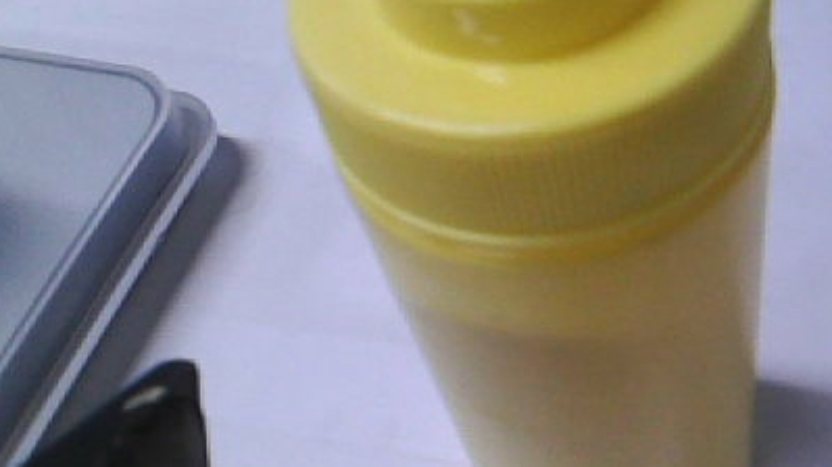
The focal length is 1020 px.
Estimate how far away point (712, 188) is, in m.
0.129
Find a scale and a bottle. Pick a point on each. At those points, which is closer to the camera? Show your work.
Scale: pixel (36, 169), depth: about 29.2 cm
Bottle: pixel (532, 7), depth: about 11.2 cm
Depths: 11.2 < 29.2
Closer to the camera: bottle
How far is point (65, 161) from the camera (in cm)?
29.3
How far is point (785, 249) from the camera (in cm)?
28.5
